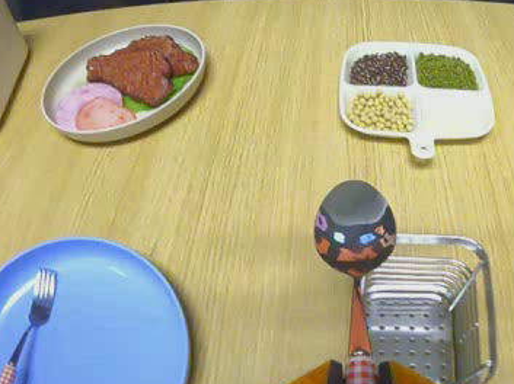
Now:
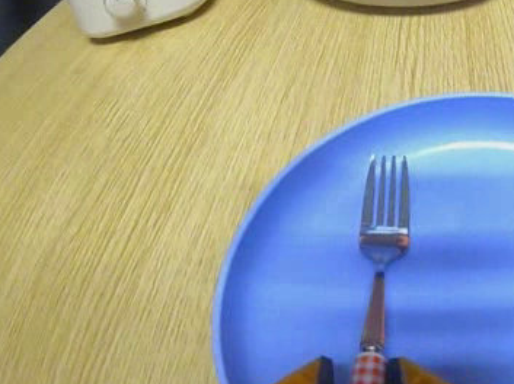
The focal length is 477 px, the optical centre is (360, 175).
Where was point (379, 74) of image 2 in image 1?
[69, 203]
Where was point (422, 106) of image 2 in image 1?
[58, 243]
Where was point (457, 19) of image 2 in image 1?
[134, 150]
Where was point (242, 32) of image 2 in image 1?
[11, 158]
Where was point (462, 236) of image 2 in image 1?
[69, 321]
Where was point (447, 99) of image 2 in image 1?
[70, 239]
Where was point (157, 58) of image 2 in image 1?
out of view
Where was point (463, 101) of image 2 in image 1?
[78, 240]
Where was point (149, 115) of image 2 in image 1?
out of view
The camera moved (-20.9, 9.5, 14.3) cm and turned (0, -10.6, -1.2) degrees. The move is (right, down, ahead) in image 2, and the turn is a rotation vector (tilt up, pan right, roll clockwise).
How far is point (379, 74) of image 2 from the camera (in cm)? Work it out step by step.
Match in image 1: (69, 203)
Lens distortion: too large to triangulate
Depth by eye: about 28.5 cm
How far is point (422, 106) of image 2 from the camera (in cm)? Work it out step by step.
Match in image 1: (58, 243)
Lens distortion: too large to triangulate
Depth by eye: about 22.1 cm
